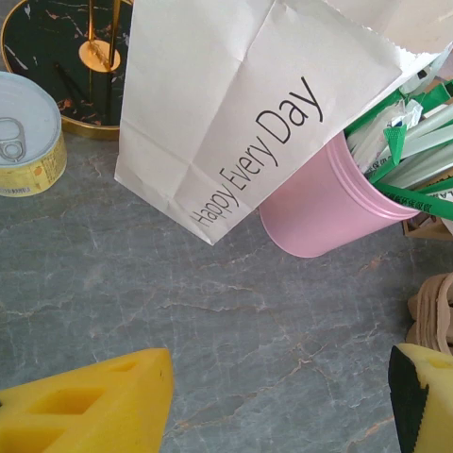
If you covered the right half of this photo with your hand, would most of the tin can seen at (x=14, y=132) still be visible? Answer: yes
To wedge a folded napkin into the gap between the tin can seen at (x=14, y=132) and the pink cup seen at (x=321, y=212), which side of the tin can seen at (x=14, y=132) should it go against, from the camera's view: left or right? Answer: right
